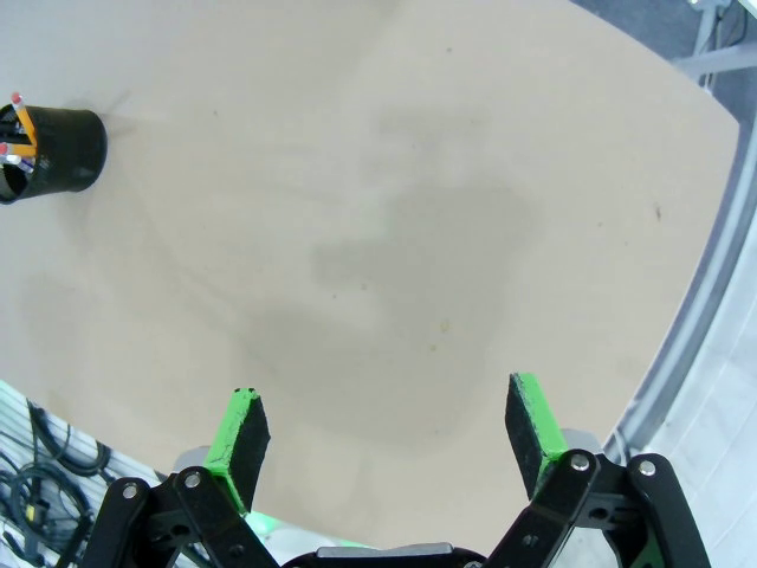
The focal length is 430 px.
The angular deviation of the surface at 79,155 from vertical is 1°.
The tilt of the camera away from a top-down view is 14°.
